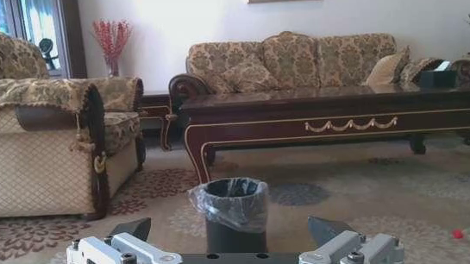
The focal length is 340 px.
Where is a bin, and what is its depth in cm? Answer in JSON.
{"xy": [233, 213], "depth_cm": 109.9}
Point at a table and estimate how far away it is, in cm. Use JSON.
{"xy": [341, 110], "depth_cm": 168.4}
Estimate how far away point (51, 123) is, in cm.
141.5
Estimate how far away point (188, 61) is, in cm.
340.7
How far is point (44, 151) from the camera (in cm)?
152.2
